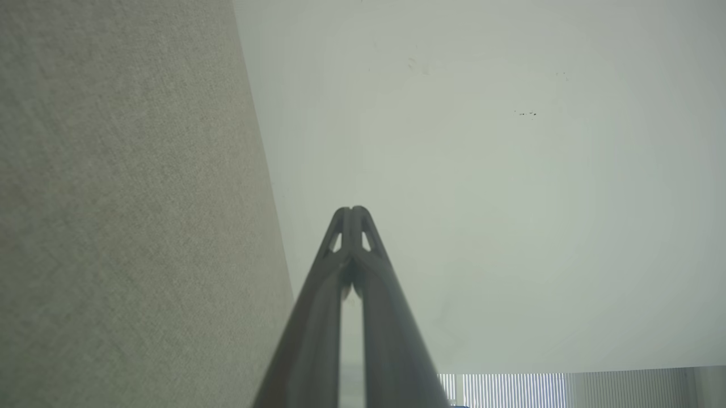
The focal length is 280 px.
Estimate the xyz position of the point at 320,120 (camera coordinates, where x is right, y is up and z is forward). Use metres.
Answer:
(-0.083, 0.155, 0.578)

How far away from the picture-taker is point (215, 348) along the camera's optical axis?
253 mm

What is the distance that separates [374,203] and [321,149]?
190 millimetres

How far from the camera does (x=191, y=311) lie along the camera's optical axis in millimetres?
220

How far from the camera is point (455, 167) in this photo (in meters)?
0.640

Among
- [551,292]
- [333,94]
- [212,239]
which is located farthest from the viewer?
[551,292]

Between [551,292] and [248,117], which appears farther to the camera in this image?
[551,292]

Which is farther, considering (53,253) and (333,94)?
(333,94)

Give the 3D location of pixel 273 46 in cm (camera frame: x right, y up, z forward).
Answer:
(-15.8, 27.3, 50.1)

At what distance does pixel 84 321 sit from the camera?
0.135m

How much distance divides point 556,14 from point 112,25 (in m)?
0.625

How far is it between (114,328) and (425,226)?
2.174 feet

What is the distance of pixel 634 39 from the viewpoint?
1.580 feet

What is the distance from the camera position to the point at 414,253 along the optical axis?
2.591ft

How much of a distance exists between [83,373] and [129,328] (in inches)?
1.20

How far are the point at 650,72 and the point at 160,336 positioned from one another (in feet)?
2.814

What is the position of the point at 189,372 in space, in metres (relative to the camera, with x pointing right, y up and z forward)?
(-0.138, -0.144, 0.217)

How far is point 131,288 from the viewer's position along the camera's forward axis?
0.537ft

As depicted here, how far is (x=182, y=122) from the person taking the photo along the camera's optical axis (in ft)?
0.683

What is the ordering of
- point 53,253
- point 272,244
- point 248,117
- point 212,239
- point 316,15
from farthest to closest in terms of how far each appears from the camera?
point 316,15, point 272,244, point 248,117, point 212,239, point 53,253

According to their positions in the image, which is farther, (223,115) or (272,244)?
(272,244)

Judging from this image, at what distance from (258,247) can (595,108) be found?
0.700 meters

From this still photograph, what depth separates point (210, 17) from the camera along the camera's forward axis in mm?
247
